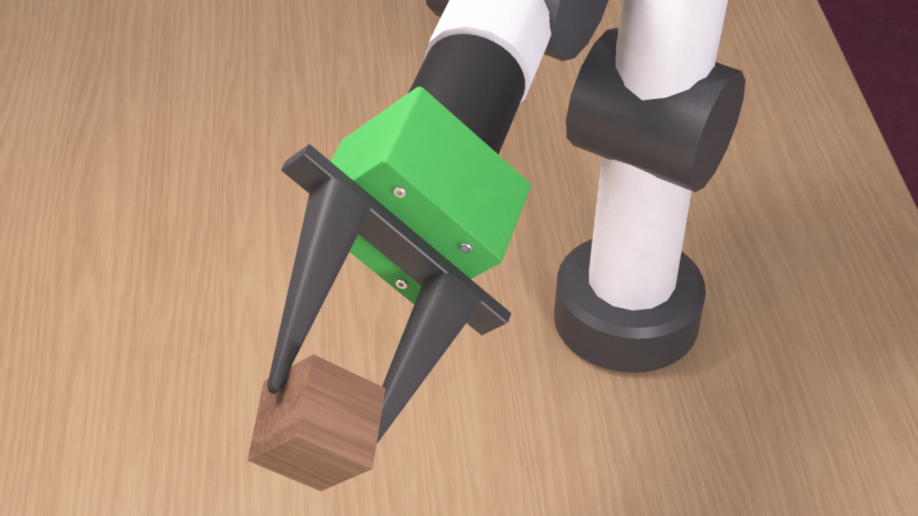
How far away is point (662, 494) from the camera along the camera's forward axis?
0.75m

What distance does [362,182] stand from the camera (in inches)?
21.88

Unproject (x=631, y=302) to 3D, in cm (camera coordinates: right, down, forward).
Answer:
(9.1, 2.3, 79.3)

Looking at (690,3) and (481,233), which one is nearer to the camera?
(481,233)

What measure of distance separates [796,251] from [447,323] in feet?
1.25

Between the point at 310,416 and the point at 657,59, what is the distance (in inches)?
10.96

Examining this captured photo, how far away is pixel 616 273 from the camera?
0.78 m

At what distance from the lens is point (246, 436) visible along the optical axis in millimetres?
774

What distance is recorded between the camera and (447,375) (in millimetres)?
808

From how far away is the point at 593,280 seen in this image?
803 mm

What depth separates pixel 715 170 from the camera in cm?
74.4

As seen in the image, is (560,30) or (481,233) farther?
(560,30)

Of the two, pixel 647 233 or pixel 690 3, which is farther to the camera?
pixel 647 233

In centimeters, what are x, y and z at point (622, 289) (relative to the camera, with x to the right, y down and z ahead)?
(8.6, 1.6, 78.8)

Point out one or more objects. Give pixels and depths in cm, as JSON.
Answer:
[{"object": "cube", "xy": [318, 425], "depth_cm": 49.6}]

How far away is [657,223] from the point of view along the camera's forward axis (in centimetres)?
75.4

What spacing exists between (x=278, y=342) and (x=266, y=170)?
16.54 inches

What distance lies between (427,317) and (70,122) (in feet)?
1.56
